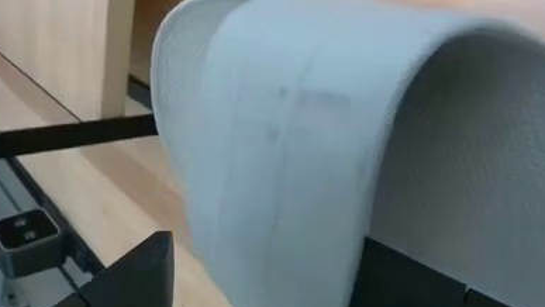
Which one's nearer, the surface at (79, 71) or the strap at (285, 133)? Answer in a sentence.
The surface at (79, 71) and the strap at (285, 133) differ in depth, and the closer of them is the strap at (285, 133).
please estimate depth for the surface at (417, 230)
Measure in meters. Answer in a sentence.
From where the picture was taken, the surface at (417, 230) is about 0.138 meters away.
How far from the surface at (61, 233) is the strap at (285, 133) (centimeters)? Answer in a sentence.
distance from the strap at (285, 133) to the surface at (61, 233) is roughly 29.0 centimeters
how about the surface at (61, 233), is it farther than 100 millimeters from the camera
Yes.
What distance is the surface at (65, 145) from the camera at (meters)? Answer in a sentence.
In camera coordinates, the surface at (65, 145) has a depth of 0.182 meters.
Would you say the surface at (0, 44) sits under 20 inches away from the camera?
Yes.
